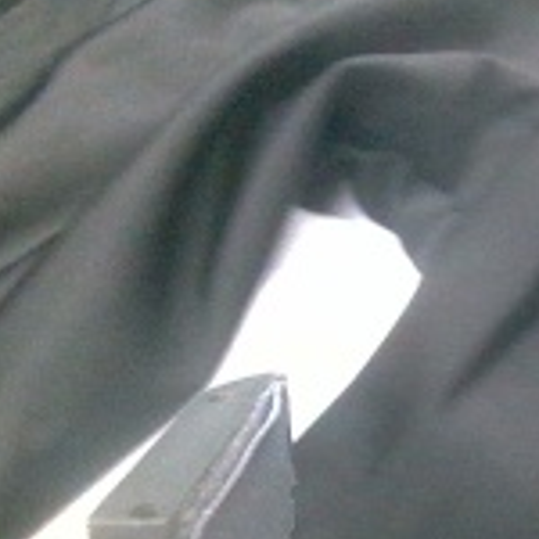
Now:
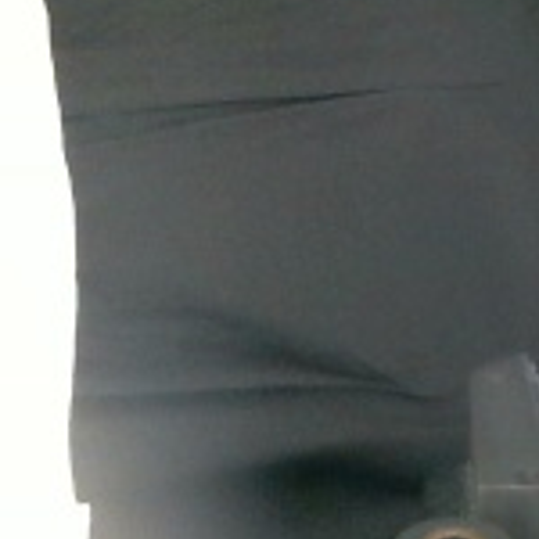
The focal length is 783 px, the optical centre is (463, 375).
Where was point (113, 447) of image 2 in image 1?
out of view
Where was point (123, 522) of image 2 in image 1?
out of view
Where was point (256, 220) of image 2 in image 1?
out of view
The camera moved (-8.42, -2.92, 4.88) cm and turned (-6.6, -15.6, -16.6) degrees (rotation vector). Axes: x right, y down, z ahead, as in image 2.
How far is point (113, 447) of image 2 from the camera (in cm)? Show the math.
Match in image 1: out of view, so can't triangulate
Estimated depth ≈ 11.6 cm
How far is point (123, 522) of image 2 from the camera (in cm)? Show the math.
Match in image 1: out of view, so can't triangulate
Estimated depth ≈ 10.8 cm
